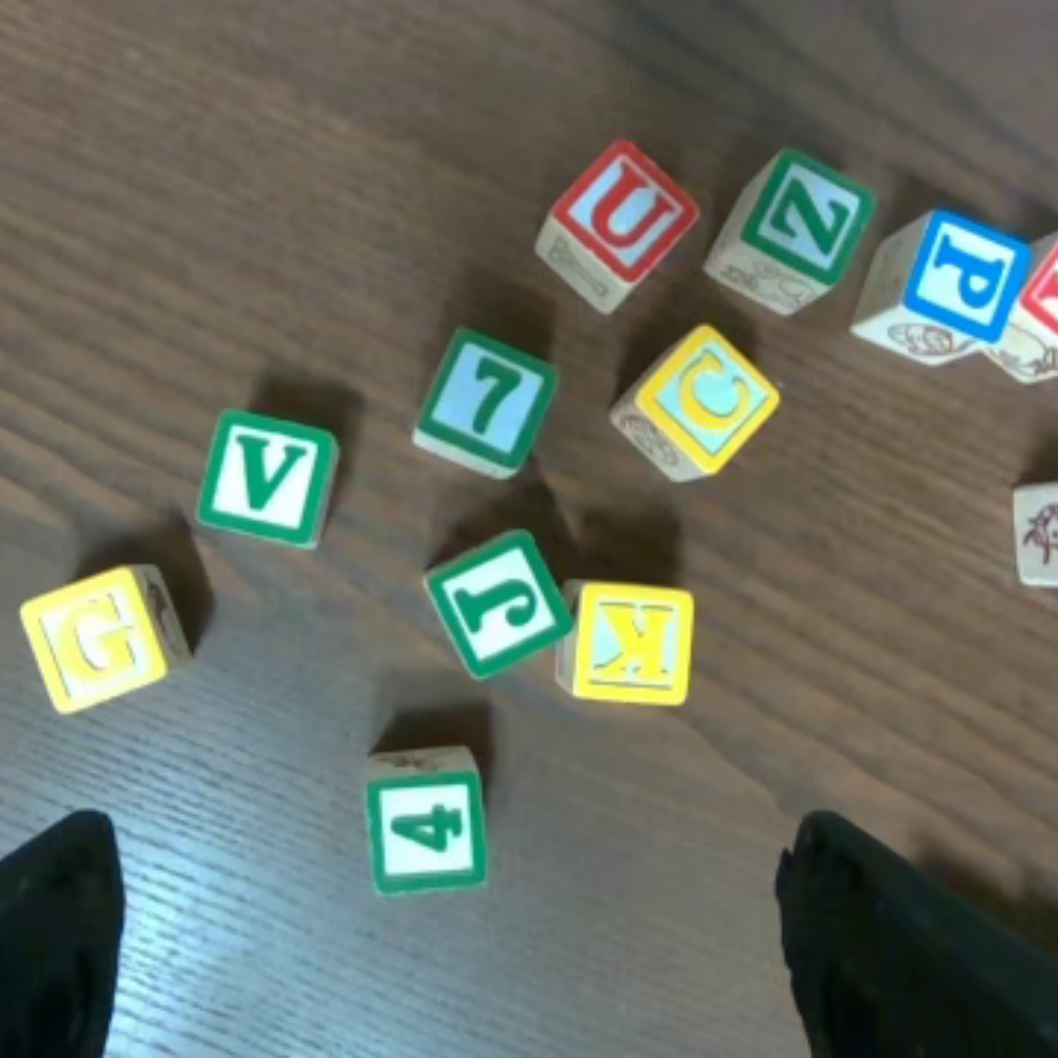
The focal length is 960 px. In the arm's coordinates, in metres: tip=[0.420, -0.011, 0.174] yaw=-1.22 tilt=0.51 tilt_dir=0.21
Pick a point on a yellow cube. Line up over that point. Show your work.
Yellow cube: at (624, 656)
Where the gripper would land: (388, 680)
Error right in the image ≈ 0.061 m
Error up in the image ≈ 0.009 m
Image right, in the arm's axes = (cos(yaw), sin(yaw)) = (cos(-1.22), sin(-1.22)) = (0.344, -0.939)
Image up, in the arm's axes = (-sin(yaw), cos(yaw)) = (0.939, 0.344)
Move = error right · image right + error up · image up = 0.061 · (0.344, -0.939) + 0.009 · (0.939, 0.344) = (0.029, -0.054) m
Goal = tip + move = (0.420, -0.011) + (0.029, -0.054) = (0.449, -0.065) m
Distance to move = √(0.029² + (-0.054)²) = 0.061 m
Already lined up (within 0.02 m)? 0.061 ≥ 0.02, so no
